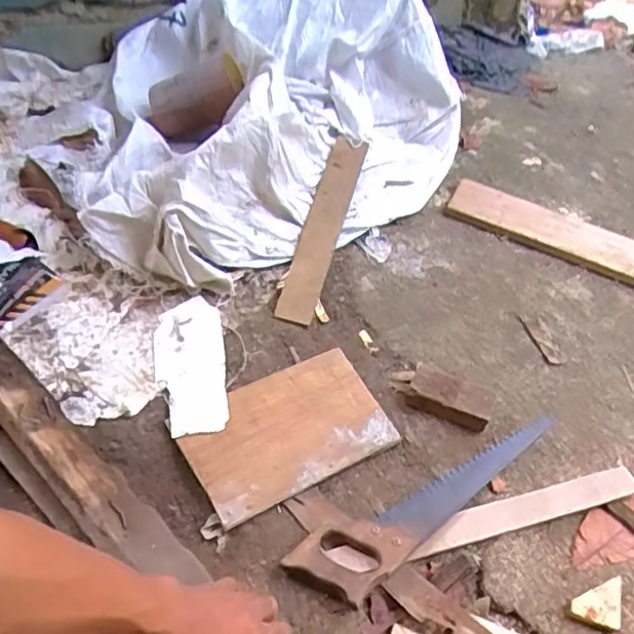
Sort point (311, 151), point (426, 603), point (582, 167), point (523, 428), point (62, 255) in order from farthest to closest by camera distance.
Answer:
1. point (582, 167)
2. point (311, 151)
3. point (62, 255)
4. point (523, 428)
5. point (426, 603)

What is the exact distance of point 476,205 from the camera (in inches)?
46.07

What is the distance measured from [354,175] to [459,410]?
1.748 feet

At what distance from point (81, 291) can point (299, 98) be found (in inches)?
23.65

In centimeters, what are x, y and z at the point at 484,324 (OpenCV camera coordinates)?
(27.1, 1.2, 100.3)

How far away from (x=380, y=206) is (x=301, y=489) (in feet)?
1.881

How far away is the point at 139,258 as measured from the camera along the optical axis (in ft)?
3.167

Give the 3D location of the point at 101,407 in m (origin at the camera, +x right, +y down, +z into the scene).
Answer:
(-0.293, 0.123, 0.842)

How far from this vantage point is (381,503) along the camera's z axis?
79.7 centimetres

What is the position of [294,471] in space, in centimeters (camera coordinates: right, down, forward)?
(-2.8, 19.7, 79.3)

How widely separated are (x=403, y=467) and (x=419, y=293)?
12.52 inches

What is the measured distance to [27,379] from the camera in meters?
0.812

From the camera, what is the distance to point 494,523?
2.559 feet

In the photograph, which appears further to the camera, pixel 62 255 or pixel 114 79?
pixel 114 79

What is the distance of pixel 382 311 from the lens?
1002mm

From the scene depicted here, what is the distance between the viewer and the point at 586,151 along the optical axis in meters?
1.394

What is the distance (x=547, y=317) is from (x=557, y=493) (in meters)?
0.323

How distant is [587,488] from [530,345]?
25.0 cm

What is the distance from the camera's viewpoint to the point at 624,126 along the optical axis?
1.523 metres

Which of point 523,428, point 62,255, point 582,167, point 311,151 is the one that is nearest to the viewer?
point 523,428

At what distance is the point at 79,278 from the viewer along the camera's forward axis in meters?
0.997

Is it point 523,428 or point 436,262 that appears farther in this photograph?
point 436,262

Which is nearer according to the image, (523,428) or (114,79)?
(523,428)
